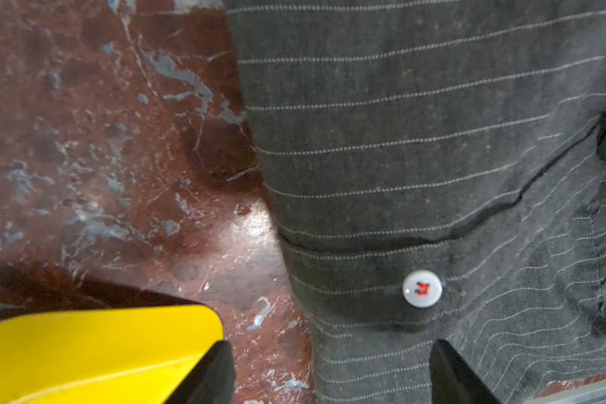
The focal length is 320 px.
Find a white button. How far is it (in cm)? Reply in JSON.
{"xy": [421, 288], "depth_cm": 11.3}
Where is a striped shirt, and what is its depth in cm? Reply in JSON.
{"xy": [421, 88], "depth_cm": 9.3}
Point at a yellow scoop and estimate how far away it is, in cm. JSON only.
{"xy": [46, 382], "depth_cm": 9.3}
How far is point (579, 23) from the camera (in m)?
0.09
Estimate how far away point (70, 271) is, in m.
0.11
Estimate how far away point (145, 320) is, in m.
0.11
